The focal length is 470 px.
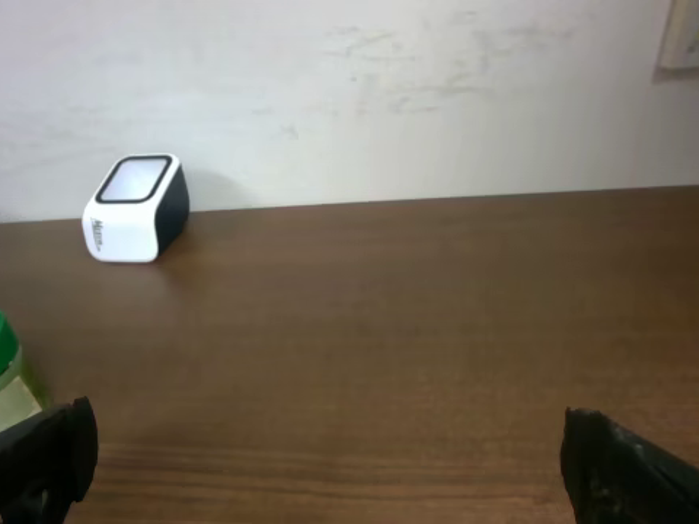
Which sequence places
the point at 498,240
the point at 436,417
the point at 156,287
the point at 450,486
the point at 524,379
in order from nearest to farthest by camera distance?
the point at 450,486, the point at 436,417, the point at 524,379, the point at 156,287, the point at 498,240

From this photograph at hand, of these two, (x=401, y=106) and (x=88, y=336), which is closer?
(x=88, y=336)

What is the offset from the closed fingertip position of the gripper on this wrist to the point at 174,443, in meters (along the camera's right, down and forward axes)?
(-0.109, 0.085, 0.208)

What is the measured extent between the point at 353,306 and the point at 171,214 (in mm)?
257

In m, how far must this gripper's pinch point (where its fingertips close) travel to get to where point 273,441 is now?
0.23

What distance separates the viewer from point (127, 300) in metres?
0.46

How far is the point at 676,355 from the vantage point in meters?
0.35

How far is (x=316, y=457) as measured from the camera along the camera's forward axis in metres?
0.29

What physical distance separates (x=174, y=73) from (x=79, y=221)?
0.26 m

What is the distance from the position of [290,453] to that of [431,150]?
412mm

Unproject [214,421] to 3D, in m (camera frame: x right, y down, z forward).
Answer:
(-0.092, 0.109, 0.317)

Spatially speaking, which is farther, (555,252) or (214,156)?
(214,156)

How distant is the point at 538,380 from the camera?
1.107ft

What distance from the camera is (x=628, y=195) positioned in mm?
590

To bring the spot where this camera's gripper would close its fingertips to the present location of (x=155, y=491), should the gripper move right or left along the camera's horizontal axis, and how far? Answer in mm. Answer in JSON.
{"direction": "left", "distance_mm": 109}

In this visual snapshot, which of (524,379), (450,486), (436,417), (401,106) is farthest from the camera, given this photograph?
(401,106)

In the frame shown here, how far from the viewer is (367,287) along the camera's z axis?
17.71 inches

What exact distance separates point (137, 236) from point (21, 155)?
0.25 metres

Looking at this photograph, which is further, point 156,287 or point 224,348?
point 156,287

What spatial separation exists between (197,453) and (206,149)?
1.324ft

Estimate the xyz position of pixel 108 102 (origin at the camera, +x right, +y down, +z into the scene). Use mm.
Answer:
(-296, -196, 558)

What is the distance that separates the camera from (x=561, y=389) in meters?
0.33

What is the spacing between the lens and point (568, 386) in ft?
1.09

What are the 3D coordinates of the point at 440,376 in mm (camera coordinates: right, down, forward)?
(65, 82, 346)

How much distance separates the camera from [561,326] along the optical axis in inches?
15.22

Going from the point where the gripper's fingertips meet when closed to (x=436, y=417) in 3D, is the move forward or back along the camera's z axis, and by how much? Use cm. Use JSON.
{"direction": "forward", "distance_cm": 21.8}

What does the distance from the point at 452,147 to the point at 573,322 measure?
27.5cm
